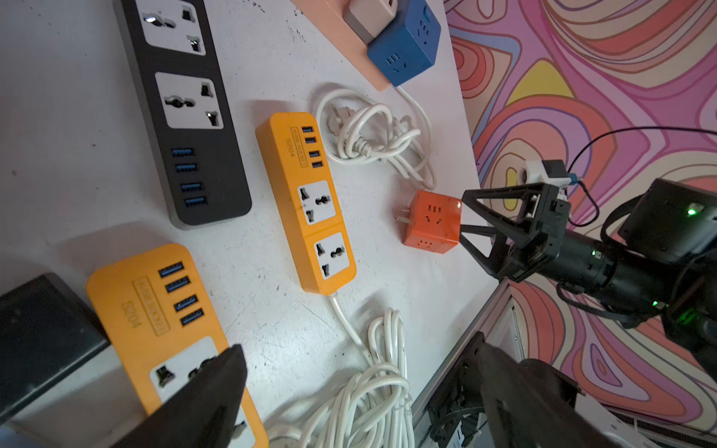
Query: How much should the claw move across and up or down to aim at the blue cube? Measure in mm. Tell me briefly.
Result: Shift it 48 millimetres to the right and 120 millimetres up.
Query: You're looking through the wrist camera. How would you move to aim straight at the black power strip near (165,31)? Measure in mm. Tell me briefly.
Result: 128 millimetres to the left and 118 millimetres up, roughly.
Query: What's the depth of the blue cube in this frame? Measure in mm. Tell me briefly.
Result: Around 289 millimetres.
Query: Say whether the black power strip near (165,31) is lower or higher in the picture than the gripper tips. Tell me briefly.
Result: The black power strip near (165,31) is higher in the picture.
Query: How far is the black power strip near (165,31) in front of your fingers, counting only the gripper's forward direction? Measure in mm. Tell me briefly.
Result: Roughly 137 millimetres.
